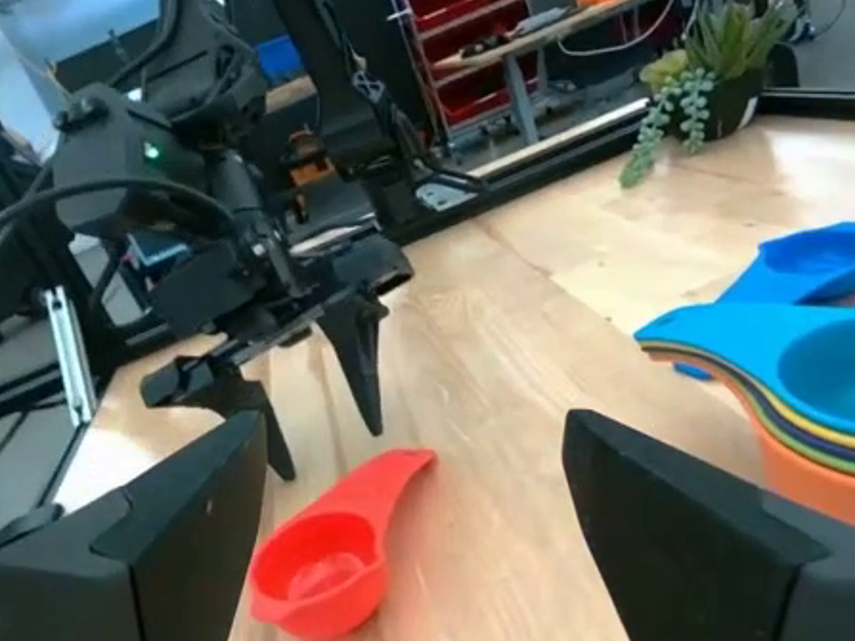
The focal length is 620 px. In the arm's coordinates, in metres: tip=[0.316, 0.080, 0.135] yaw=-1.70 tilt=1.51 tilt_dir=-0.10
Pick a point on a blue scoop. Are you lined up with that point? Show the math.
Blue scoop: pixel (815, 265)
Going straight down, the gripper lands: below the picture
Offset right in the picture ≈ 0.206 m
Offset up in the picture ≈ 0.234 m
Picture right, in the arm's axes = (cos(yaw), sin(yaw)) = (cos(-1.70), sin(-1.70)) = (-0.129, -0.992)
Picture up, in the arm's axes = (-sin(yaw), cos(yaw)) = (0.992, -0.129)
Move = offset right × picture right + offset up × picture up = 0.206 × (-0.129, -0.992) + 0.234 × (0.992, -0.129) = (0.206, -0.235) m
Goal = tip + move = (0.316, 0.080) + (0.206, -0.235) = (0.522, -0.155) m
Length of the move = √(0.206² + (-0.235)²) = 0.313 m
Lined up (within 0.02 m)? 0.313 ≥ 0.02, so no
